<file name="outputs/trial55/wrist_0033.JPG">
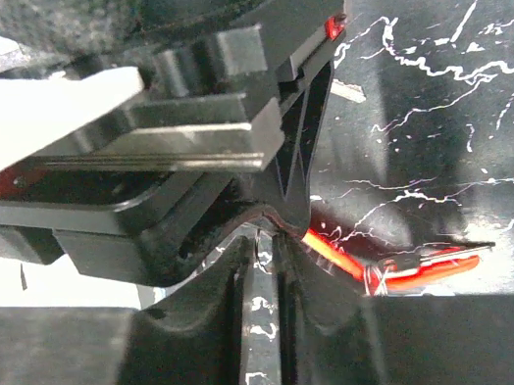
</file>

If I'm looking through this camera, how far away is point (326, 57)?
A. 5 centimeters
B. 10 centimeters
B
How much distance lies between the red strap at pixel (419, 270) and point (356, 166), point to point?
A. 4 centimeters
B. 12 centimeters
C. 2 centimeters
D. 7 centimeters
D
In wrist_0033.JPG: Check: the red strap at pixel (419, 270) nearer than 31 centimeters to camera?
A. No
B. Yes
B
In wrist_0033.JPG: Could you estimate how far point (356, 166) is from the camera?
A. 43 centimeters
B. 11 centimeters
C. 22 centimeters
C
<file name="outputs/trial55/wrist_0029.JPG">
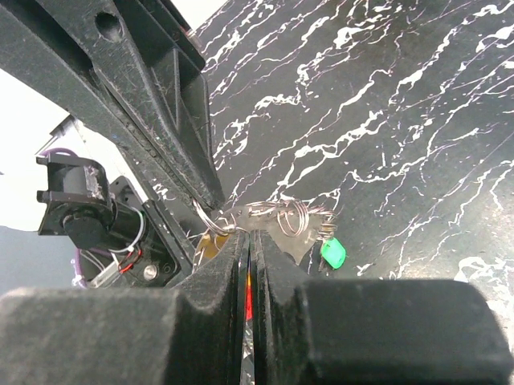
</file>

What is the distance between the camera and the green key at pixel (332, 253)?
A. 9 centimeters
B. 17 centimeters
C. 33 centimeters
C
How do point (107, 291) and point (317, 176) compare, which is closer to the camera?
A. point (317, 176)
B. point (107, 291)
B
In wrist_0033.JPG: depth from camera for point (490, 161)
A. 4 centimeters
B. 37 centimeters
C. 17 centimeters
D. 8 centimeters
C
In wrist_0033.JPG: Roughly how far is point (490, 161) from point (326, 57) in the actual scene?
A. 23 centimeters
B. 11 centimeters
B
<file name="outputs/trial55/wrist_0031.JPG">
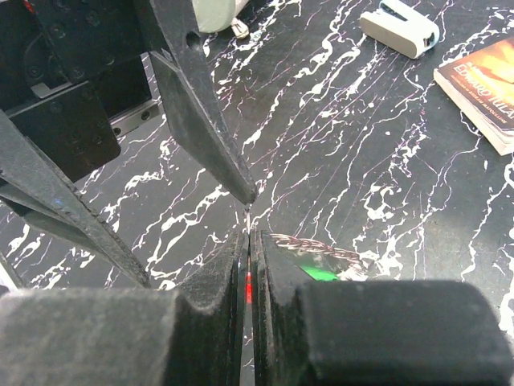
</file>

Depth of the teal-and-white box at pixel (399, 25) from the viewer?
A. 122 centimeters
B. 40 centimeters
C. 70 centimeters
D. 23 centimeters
B
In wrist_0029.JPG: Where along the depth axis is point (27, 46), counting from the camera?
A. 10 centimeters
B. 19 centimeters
A
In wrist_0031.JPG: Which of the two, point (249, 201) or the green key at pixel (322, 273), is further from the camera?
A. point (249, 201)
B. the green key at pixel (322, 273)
B
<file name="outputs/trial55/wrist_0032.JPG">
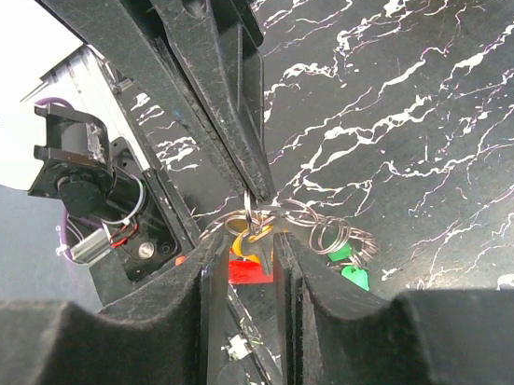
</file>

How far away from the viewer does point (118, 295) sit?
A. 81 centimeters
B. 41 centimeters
B
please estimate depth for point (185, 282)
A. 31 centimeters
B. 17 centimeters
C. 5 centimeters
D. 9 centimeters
D
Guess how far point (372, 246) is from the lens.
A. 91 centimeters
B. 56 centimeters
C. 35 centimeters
C
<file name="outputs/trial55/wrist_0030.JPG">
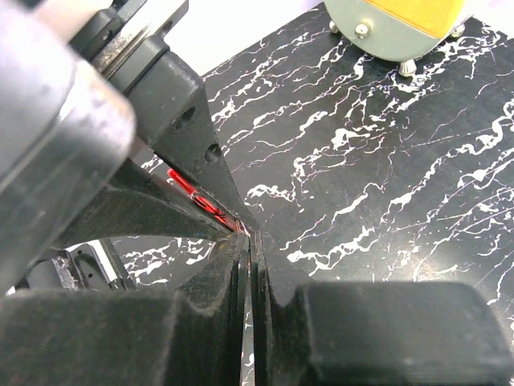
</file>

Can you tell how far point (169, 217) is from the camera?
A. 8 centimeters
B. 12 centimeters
B
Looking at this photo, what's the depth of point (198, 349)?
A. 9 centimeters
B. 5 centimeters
B
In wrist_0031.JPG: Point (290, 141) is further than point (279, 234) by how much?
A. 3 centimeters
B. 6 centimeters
B
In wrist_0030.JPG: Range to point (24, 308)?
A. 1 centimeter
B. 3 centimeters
B
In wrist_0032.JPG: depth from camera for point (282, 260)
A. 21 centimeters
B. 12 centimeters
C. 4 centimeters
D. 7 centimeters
B
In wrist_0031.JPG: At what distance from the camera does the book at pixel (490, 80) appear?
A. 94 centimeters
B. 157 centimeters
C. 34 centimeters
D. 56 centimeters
C
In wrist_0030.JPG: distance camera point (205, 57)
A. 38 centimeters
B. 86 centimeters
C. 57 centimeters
C
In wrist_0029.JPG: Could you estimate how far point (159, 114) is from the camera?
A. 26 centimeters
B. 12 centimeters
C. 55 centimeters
B
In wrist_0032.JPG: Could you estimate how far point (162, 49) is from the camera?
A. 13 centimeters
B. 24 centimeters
A
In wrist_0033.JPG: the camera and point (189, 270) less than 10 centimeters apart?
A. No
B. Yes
B
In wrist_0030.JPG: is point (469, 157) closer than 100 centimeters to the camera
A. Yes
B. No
A
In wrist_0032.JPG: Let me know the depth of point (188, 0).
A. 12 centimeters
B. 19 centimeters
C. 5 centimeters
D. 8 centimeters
A
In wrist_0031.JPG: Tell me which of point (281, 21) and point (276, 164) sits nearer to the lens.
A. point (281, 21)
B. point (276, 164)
B
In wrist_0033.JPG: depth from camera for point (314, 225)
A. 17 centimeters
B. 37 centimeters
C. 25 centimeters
C
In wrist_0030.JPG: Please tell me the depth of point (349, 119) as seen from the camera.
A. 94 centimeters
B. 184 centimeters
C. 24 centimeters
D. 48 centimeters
D
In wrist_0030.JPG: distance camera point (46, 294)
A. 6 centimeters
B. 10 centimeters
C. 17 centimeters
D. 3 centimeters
D
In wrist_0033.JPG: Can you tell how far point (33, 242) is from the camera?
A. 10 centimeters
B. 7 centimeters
B
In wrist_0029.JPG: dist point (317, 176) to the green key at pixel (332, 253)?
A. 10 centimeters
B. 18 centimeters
A
